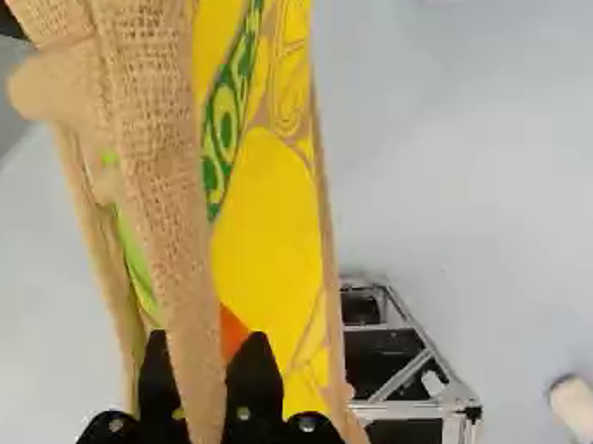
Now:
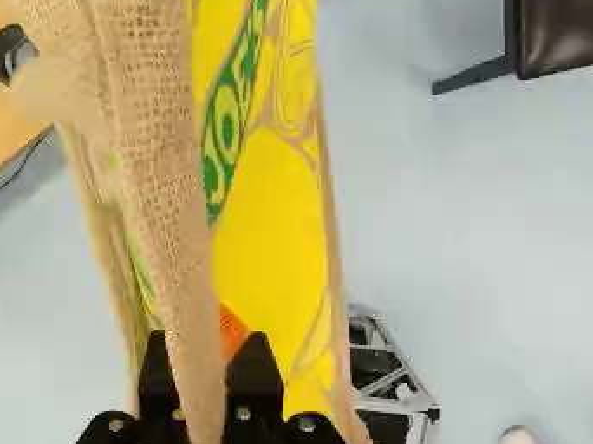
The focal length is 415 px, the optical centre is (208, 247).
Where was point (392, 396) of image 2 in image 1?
[419, 393]
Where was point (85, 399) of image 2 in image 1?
[83, 415]
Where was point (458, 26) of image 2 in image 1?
out of view
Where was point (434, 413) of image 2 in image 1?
[474, 412]
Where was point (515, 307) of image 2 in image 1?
[552, 242]
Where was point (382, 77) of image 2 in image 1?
out of view
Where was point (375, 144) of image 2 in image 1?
[357, 74]
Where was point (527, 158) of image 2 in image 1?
[548, 58]
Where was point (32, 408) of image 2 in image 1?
[29, 431]
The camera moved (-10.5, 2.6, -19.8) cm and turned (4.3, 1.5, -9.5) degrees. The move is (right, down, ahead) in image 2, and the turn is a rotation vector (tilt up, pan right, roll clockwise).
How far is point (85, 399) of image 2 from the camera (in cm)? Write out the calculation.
Match in image 1: (83, 415)
Lens distortion: small
Without the rotation = (83, 415) rotated by (-4.3, -1.5, 9.5) degrees = (37, 429)
Shift in x = 37 − 85 = -48 px
Pixels from centre = 37 − 208 = -171 px
Depth = (focal length × move right − pixels from centre × move ahead) / shift = (415 × (-10.5) − (-171) × (-19.8)) / (-48) = (-4357.5 − 3385.8) / (-48) = -7743.3 / (-48) = 161.3 cm
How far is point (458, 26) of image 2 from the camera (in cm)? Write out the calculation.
Match in image 1: out of view, so can't triangulate
Estimated depth ≈ 115.5 cm
